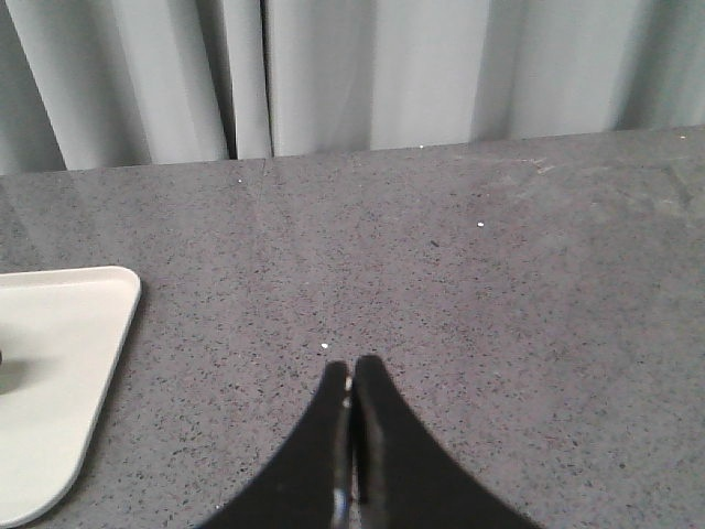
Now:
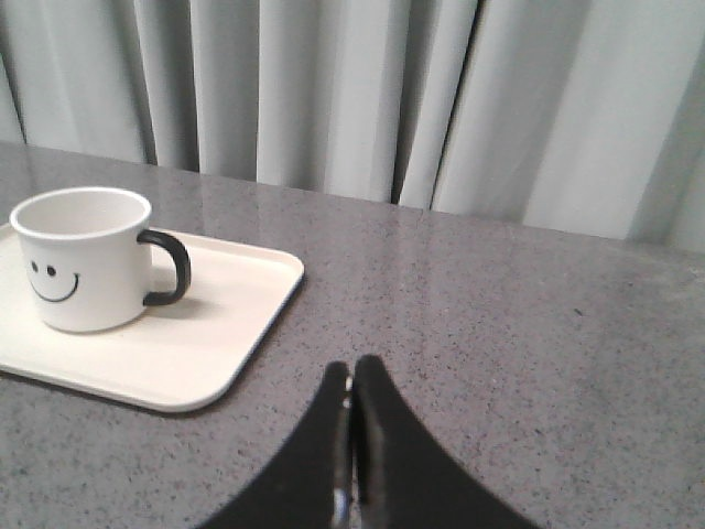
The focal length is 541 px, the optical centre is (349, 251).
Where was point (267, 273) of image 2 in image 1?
[100, 297]
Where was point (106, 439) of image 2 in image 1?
out of view
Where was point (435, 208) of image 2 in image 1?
[278, 154]
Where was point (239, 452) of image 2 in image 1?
out of view
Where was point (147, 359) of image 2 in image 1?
out of view
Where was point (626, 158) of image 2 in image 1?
[452, 59]
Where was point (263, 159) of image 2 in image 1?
[65, 142]
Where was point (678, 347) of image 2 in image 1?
[528, 257]
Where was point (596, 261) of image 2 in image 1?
[444, 176]
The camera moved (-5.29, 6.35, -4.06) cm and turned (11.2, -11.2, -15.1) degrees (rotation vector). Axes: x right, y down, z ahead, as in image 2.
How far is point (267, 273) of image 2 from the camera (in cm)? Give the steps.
In image 1: (100, 297)
Lens distortion: small
Corrected for the turn = (100, 297) rotated by (-11.2, 11.2, 15.1) degrees = (197, 348)
Disparity in y = 348 - 273 = 75 px
Pixels from centre = 348 - 251 = 97 px
Depth = (focal length * move down - pixels from centre * move ahead) / disparity = (541 * 6.35 - 97 * (-4.06)) / 75 = (3435.35 - (-393.82)) / 75 = 3829.17 / 75 = 51.1 cm
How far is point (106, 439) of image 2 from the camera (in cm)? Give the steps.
In image 1: out of view, so can't triangulate
Estimated depth ≈ 33.2 cm
